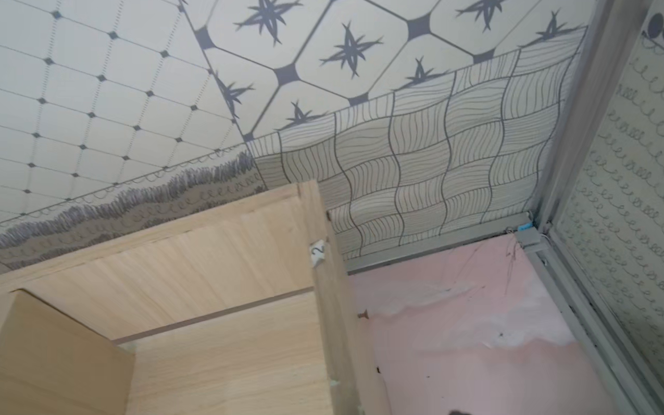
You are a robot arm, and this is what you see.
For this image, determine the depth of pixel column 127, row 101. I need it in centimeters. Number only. 35
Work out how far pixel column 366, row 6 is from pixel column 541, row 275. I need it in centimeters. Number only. 42
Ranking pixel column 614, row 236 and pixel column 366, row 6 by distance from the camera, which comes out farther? pixel column 614, row 236
